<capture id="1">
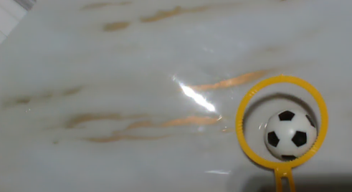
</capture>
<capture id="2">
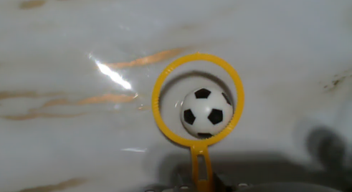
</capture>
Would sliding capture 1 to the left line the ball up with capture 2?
yes
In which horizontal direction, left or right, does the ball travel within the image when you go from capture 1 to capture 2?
left
